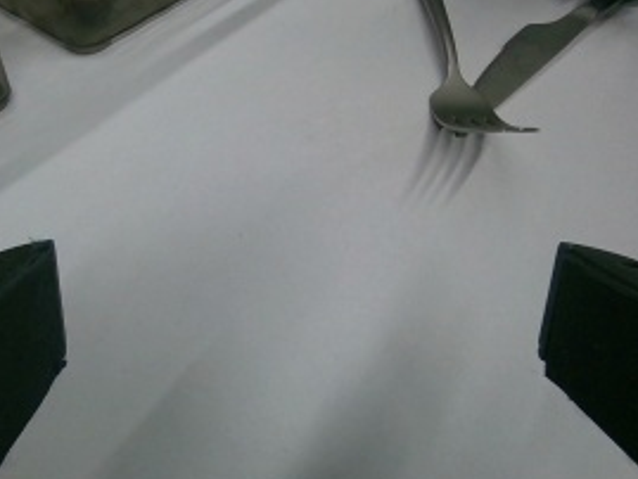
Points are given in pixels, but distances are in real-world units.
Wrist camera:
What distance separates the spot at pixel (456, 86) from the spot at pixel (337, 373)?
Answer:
~141 millimetres
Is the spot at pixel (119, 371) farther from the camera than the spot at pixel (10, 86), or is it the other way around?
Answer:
The spot at pixel (10, 86)
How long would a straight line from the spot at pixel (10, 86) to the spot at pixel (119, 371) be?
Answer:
~122 millimetres
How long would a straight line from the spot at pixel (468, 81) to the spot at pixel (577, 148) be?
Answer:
~51 millimetres
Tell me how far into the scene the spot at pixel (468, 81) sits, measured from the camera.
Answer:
~229 millimetres
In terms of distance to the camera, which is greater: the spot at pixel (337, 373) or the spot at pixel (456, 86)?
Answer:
The spot at pixel (456, 86)
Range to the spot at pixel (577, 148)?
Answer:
~214 millimetres
